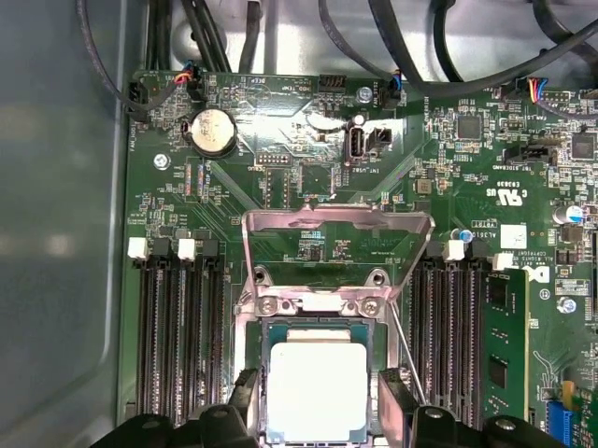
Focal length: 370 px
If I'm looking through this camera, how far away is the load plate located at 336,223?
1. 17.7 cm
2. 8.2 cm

1

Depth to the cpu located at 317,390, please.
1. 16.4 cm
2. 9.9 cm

1

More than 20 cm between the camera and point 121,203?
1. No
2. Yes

1

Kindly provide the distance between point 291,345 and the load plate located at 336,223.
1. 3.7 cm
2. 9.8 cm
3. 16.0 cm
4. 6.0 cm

4

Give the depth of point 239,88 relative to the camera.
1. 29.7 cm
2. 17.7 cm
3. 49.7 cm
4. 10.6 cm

2

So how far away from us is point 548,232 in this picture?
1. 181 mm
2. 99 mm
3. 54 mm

1

